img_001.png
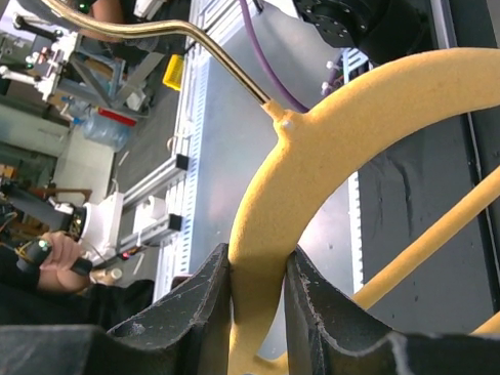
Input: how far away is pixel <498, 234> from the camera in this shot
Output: approximately 30.3 cm
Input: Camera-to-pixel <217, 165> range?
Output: approximately 69.3 cm
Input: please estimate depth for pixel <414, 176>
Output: approximately 36.4 cm
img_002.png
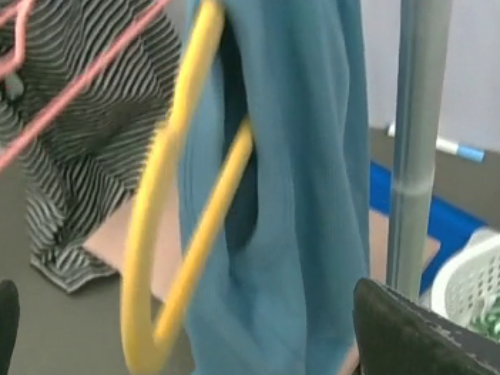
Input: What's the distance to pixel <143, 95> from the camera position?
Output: approximately 63.2 cm
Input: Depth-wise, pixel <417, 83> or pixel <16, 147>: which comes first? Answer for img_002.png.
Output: pixel <417, 83>
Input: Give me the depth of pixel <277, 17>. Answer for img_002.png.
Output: approximately 22.3 cm
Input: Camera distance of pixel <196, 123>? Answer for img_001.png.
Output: approximately 80.4 cm
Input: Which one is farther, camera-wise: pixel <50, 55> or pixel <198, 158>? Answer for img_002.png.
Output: pixel <50, 55>
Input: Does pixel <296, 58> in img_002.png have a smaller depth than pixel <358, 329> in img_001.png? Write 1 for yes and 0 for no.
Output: 0
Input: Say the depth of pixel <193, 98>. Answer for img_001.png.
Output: approximately 85.1 cm
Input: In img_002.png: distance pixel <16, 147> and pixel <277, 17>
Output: approximately 37.4 cm
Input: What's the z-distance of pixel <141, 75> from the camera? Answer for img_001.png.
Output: approximately 373.0 cm
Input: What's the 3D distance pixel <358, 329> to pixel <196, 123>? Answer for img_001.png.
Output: approximately 75.8 cm
